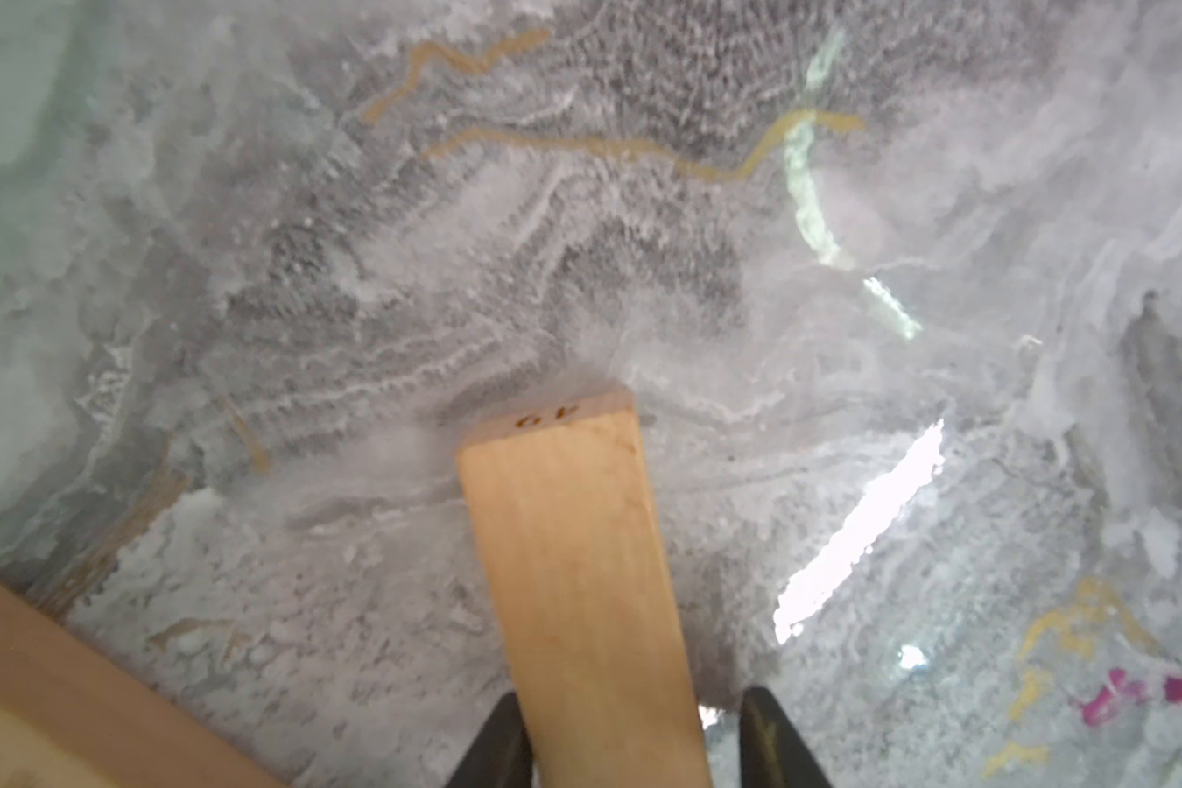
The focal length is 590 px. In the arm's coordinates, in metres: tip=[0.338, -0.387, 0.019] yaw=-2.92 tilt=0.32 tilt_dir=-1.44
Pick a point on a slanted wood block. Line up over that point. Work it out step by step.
Slanted wood block: at (553, 477)
Going straight down, the gripper lands at: (637, 716)
Gap right in the picture: about -0.012 m
Gap up in the picture: about 0.042 m
Picture right, in the arm's axes = (cos(yaw), sin(yaw)) = (cos(-2.92), sin(-2.92)) = (-0.976, -0.220)
Picture up, in the arm's axes = (-sin(yaw), cos(yaw)) = (0.220, -0.976)
Move = gap right * picture right + gap up * picture up = -0.012 * (-0.976, -0.220) + 0.042 * (0.220, -0.976) = (0.021, -0.038) m
Goal = tip + move = (0.338, -0.387) + (0.021, -0.038) = (0.359, -0.425) m
Length of the move = sqrt(0.021^2 + (-0.038)^2) = 0.043 m
Lined up before the move (within 0.02 m)? 0.043 >= 0.02, so no
